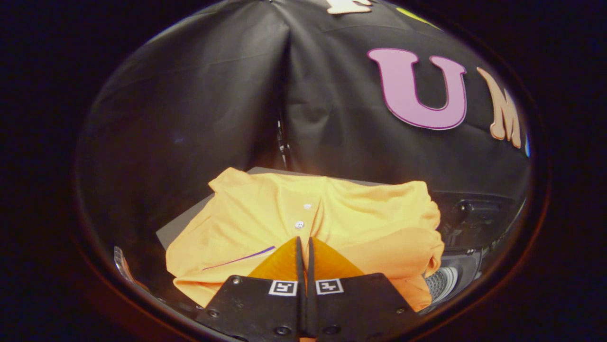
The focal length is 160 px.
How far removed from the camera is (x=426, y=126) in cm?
33.2

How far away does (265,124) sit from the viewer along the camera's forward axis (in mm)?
437

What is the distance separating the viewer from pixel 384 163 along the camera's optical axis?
491 mm

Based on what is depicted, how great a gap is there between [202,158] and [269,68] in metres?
0.344

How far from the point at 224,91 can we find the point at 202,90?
0.061 m

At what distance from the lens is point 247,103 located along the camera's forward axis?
35.0cm

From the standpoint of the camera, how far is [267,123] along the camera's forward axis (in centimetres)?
44.5

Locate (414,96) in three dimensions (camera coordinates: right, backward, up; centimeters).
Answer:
(30.4, -30.1, 26.5)

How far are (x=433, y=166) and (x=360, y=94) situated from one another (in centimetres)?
35.3

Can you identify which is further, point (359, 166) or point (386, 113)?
point (359, 166)

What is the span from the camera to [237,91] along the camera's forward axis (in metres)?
0.315

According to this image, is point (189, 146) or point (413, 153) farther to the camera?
point (413, 153)

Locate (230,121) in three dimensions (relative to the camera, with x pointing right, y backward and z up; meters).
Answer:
(-0.201, -0.346, 0.166)

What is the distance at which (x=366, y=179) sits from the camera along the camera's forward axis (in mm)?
570

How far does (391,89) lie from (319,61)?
243 millimetres

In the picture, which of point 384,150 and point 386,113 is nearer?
point 386,113

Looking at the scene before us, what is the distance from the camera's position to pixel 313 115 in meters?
0.481

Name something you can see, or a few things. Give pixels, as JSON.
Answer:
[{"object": "orange button-up shirt", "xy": [360, 223]}, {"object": "thin cable", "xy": [283, 143]}, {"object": "dark washing machine", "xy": [474, 218]}]
